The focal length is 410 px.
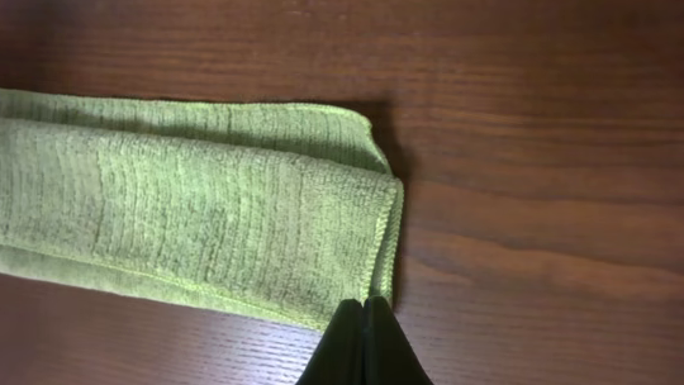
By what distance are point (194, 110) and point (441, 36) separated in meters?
0.148

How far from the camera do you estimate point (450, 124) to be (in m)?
0.212

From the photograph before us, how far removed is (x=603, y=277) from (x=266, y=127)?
0.630ft

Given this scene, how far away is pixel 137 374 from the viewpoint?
0.265m

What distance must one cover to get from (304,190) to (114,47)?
0.528ft

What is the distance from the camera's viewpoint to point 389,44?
218 mm

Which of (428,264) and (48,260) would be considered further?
(48,260)

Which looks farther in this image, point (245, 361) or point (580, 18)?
point (245, 361)

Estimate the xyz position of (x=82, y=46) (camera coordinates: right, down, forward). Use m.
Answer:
(-0.166, -0.094, 0.265)

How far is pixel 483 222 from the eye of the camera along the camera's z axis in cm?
21.0

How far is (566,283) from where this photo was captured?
20.1 cm

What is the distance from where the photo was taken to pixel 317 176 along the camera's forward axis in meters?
0.209

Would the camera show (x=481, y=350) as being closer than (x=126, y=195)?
Yes

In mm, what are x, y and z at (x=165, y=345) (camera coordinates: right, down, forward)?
(-108, 94, 259)

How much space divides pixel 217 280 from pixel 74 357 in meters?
0.130

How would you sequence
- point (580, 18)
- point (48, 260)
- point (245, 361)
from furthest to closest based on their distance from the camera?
1. point (48, 260)
2. point (245, 361)
3. point (580, 18)

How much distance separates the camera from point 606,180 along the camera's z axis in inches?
7.67

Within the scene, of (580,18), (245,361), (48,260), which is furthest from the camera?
(48,260)

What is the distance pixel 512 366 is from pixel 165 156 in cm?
21.6

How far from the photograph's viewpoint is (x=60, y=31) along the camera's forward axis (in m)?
0.269

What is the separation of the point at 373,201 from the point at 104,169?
0.161 meters

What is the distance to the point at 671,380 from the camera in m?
0.192

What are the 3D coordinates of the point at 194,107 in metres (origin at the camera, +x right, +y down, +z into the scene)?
(-0.088, -0.051, 0.246)
